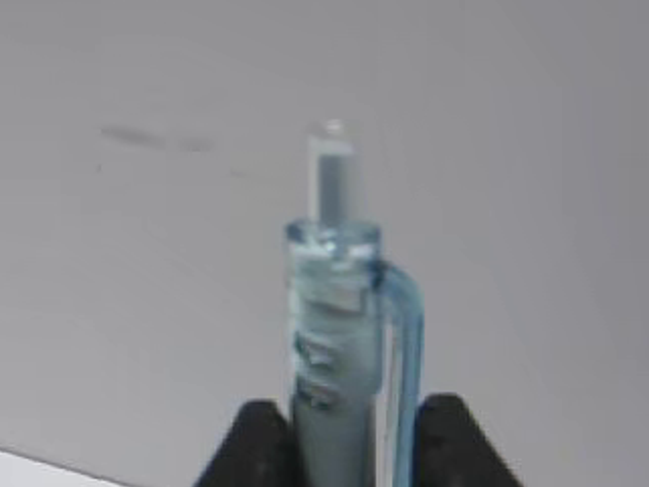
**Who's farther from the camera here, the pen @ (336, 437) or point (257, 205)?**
point (257, 205)

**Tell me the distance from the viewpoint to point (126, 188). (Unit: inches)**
14.6 inches

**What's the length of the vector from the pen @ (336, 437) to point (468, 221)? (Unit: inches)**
8.7 inches

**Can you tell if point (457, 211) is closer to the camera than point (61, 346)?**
yes

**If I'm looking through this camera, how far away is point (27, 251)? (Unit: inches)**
15.9 inches

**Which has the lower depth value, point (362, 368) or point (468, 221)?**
point (362, 368)

